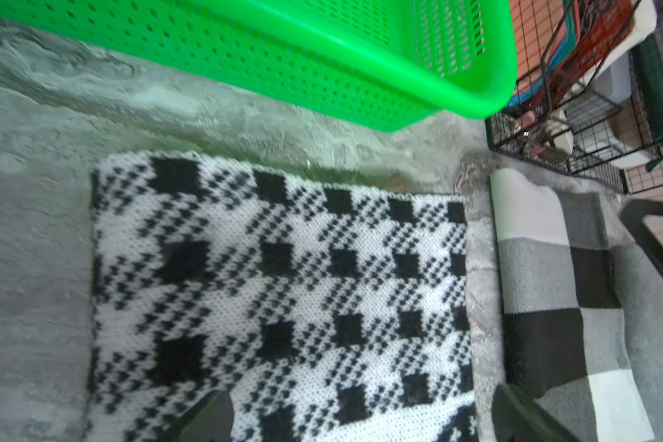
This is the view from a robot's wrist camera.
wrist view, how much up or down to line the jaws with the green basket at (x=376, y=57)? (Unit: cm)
Up 10.2 cm

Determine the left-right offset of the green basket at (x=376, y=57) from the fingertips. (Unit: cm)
Right 0.6 cm

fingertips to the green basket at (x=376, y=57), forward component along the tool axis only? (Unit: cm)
Around 9.6 cm

